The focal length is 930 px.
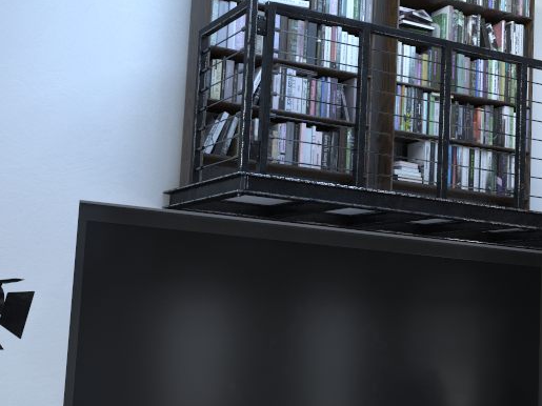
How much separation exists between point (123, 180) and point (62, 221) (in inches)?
15.9

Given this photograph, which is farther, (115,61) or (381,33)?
(115,61)

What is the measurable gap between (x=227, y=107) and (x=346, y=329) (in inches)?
62.0

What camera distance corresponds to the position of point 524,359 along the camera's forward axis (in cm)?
628

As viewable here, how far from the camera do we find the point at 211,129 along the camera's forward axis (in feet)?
16.2

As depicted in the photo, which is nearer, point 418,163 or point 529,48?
point 418,163

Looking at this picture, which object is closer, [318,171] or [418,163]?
[318,171]

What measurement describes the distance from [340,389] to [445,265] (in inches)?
43.2

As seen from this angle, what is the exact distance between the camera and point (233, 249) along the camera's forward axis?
5356 mm

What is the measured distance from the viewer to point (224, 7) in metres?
5.03

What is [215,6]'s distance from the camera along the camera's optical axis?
500 centimetres

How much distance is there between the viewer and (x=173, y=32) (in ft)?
17.0

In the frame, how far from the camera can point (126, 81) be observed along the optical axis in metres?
5.01

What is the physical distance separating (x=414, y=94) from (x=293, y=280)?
1.31m

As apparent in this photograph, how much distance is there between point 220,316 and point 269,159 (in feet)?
4.25

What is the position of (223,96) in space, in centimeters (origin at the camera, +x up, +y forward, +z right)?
(57, 500, -26)

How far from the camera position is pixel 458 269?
240 inches

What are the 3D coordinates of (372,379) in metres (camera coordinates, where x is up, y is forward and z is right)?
(-1.07, 5.72, 0.61)

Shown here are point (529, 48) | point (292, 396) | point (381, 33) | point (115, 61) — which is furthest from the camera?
point (529, 48)

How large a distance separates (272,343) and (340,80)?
1587 mm

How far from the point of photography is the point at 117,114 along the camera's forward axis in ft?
16.3

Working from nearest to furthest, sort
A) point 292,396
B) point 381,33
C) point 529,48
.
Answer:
point 381,33 → point 292,396 → point 529,48

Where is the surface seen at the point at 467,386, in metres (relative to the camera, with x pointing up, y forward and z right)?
(-1.18, 6.05, 1.26)
